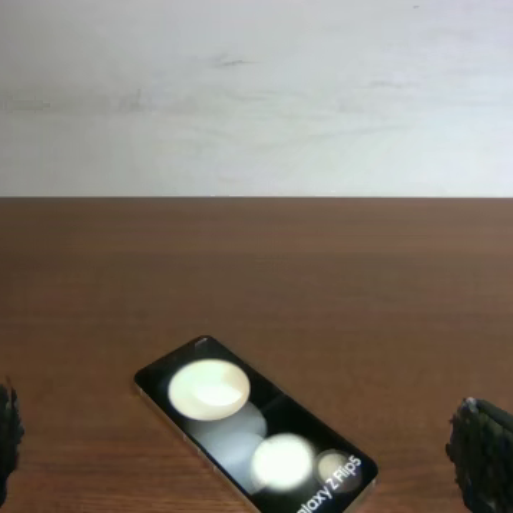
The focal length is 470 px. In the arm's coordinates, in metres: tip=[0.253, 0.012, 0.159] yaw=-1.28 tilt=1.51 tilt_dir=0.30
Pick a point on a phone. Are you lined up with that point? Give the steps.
Phone: at (287, 460)
Going straight down, the gripper lands: below the image
Offset right in the image ≈ 0.020 m
Offset up in the image ≈ 0.115 m
Image right, in the arm's axes = (cos(yaw), sin(yaw)) = (cos(-1.28), sin(-1.28)) = (0.287, -0.958)
Image up, in the arm's axes = (-sin(yaw), cos(yaw)) = (0.958, 0.287)
Move = offset right × image right + offset up × image up = 0.020 × (0.287, -0.958) + 0.115 × (0.958, 0.287) = (0.116, 0.014) m
Goal = tip + move = (0.253, 0.012) + (0.116, 0.014) = (0.369, 0.026) m
Distance to move = √(0.116² + 0.014²) = 0.117 m
Lined up (within 0.02 m)? 0.117 ≥ 0.02, so no
